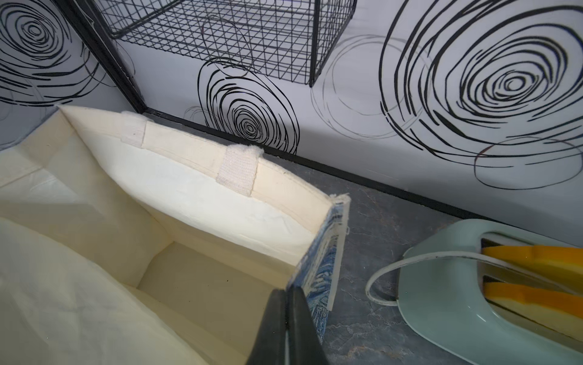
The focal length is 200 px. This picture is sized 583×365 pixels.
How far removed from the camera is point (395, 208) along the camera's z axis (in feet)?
1.45

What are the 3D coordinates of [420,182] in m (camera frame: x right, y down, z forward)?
(0.298, 0.001, 0.449)

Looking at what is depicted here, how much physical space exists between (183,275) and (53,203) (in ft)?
0.74

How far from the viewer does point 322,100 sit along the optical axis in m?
0.42

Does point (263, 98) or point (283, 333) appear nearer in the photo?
point (283, 333)

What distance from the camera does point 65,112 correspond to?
22.1 centimetres

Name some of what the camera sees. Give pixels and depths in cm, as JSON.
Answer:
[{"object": "toaster", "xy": [472, 284], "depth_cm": 21.5}]

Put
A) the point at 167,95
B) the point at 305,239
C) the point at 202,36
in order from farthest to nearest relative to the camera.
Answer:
the point at 167,95, the point at 202,36, the point at 305,239

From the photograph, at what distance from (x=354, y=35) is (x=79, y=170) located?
0.41 m

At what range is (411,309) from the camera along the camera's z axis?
29.9cm

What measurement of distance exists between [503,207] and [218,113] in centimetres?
69.2

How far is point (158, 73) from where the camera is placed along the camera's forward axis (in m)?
0.59

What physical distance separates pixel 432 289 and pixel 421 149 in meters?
0.25

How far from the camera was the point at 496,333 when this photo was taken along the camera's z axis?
0.20 meters

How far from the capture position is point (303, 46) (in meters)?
0.35

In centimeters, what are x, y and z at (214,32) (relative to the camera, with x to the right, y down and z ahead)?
(-14.4, -28.3, 41.4)

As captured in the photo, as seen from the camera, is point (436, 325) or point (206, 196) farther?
point (436, 325)

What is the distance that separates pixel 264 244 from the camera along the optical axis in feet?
0.77
